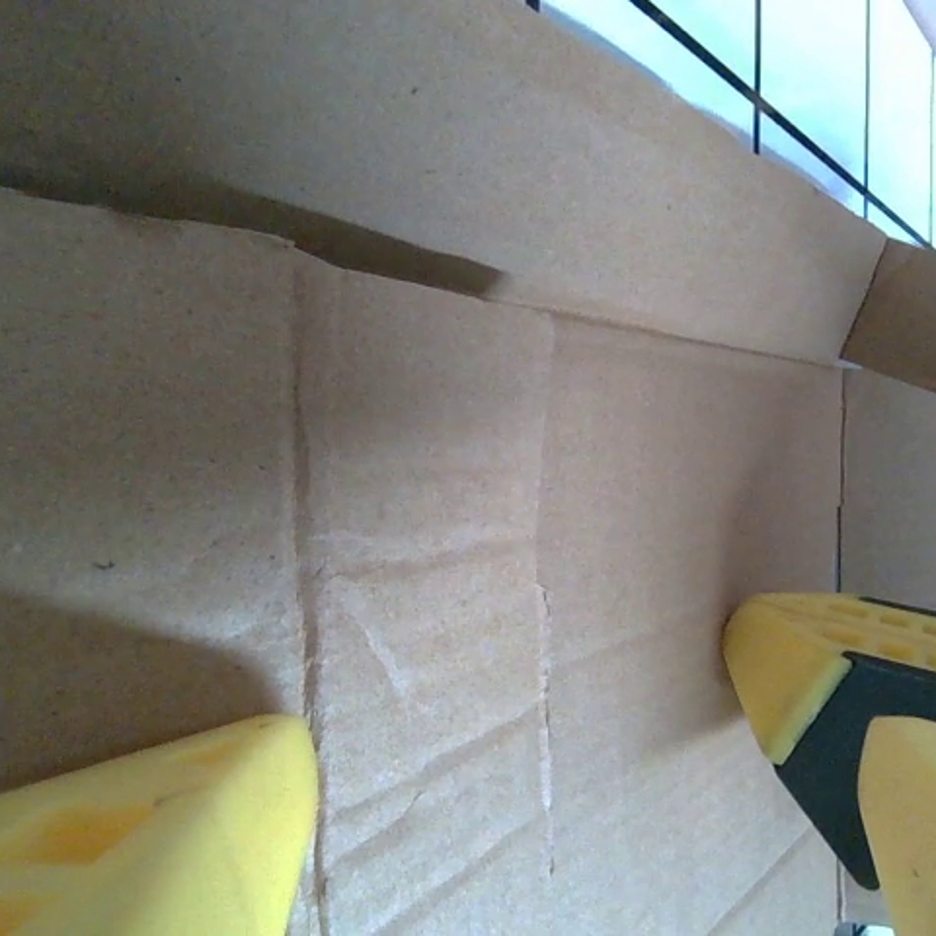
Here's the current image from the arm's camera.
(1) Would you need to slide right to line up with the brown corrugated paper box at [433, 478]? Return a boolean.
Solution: False
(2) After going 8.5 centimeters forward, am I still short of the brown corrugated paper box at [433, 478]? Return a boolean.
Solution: False
